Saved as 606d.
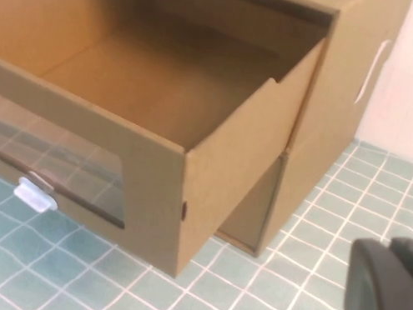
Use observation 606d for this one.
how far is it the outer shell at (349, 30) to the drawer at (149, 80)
211 mm

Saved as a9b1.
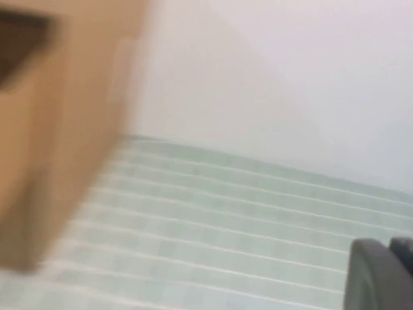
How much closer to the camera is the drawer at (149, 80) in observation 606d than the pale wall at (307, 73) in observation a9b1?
199 mm

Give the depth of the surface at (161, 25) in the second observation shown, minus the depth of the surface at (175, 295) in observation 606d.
236 mm

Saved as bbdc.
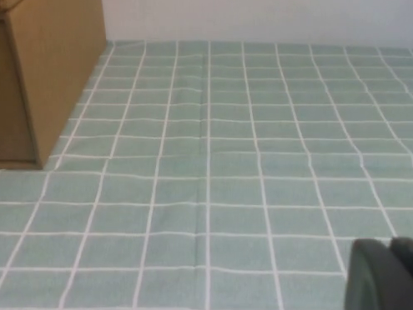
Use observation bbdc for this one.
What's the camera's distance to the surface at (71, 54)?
570 mm

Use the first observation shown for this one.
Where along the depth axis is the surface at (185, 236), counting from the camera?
335 mm

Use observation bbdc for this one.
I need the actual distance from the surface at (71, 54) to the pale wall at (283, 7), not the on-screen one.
319 mm

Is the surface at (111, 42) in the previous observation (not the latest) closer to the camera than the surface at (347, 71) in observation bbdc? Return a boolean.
true

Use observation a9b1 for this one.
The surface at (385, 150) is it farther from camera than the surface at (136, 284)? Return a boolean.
true

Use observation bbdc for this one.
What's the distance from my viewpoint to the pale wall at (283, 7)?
730 mm

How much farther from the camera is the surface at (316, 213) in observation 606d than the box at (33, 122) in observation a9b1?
246 mm

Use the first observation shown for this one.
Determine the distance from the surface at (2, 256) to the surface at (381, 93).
569 mm

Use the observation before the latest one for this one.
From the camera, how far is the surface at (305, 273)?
619 mm

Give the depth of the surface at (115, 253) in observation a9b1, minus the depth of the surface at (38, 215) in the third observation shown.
187 mm

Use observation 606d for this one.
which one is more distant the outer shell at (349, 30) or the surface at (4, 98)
the outer shell at (349, 30)

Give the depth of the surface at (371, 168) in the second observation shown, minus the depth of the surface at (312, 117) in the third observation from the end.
328 mm

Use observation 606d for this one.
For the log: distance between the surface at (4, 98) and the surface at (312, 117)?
278 mm

